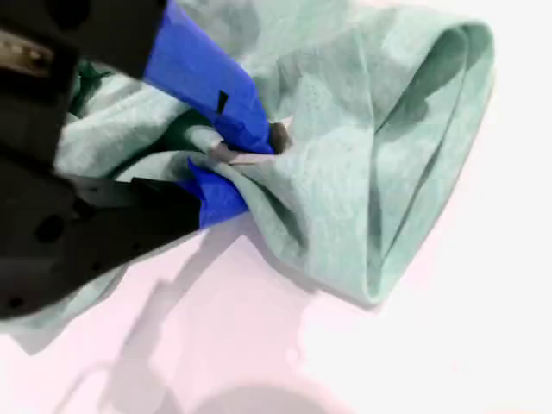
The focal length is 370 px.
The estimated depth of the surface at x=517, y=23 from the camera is 13.3 cm.
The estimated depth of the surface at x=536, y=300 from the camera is 9.9 cm.
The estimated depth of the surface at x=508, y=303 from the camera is 10.2 cm.
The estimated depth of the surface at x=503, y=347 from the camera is 9.8 cm.
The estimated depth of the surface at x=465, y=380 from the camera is 9.8 cm.
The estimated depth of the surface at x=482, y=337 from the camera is 10.1 cm.
